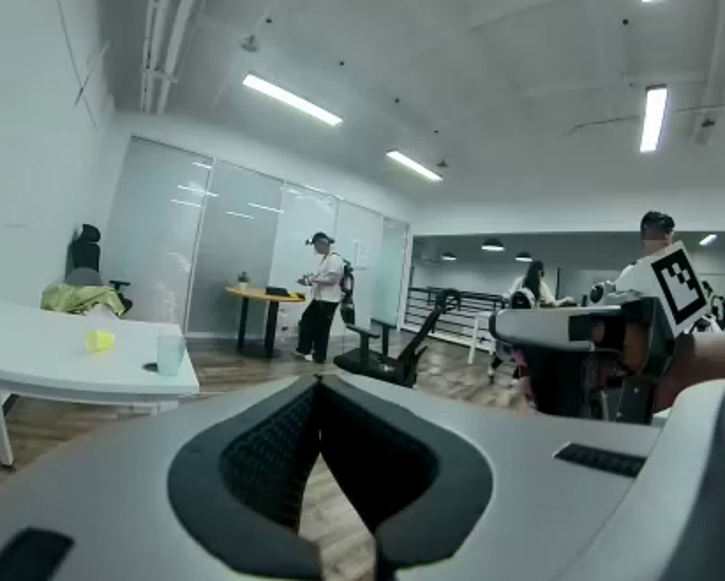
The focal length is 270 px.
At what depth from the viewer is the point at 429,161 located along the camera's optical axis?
473.7cm

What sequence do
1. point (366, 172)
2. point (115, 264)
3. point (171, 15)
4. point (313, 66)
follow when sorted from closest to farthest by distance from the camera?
point (171, 15)
point (115, 264)
point (313, 66)
point (366, 172)

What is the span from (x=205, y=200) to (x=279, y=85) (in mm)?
1616

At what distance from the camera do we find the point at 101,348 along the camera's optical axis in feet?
1.75

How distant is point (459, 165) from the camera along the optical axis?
4728mm

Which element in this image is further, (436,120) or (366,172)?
(366,172)

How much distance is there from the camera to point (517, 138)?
3.73 meters

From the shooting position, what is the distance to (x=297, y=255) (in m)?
3.67

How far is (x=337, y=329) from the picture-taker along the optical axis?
4.27m

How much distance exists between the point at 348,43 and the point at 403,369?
326.0 cm

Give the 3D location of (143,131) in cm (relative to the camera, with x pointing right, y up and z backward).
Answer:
(-241.6, 173.4, -201.5)

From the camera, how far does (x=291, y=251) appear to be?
3.61 meters

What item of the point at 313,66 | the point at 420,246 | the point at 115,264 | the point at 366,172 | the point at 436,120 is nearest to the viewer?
the point at 115,264

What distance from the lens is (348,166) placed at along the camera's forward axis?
13.477 ft

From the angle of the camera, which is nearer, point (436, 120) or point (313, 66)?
point (313, 66)

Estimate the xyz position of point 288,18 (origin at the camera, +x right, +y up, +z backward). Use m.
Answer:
(-0.647, 2.763, -1.804)

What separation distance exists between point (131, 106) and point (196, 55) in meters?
0.98

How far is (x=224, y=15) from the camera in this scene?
5.019ft

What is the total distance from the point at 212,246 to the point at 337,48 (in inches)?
110.41

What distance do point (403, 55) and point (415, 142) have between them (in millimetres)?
1838

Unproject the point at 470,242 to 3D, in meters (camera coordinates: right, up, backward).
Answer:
(2.982, 1.244, -7.183)

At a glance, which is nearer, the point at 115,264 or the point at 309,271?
the point at 115,264

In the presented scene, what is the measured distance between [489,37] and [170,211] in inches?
159.71
